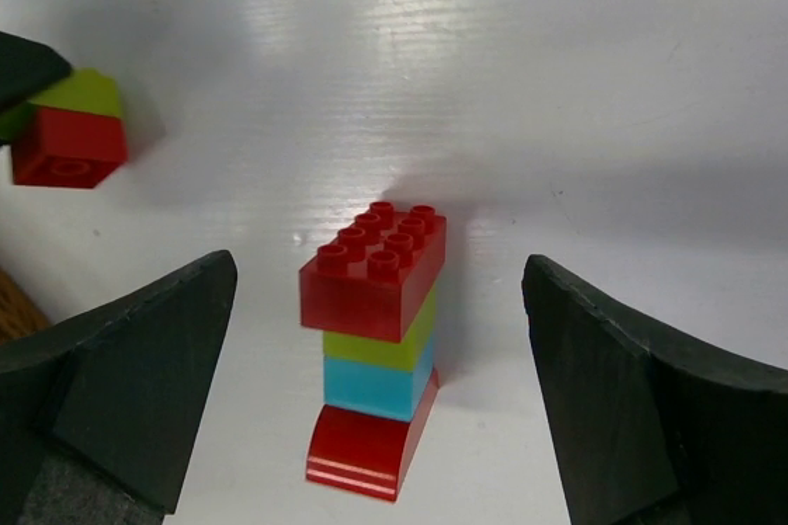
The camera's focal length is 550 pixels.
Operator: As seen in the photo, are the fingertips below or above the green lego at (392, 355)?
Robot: above
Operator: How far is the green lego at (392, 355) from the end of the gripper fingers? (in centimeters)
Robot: 4.1 centimeters
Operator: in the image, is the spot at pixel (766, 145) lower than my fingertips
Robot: no
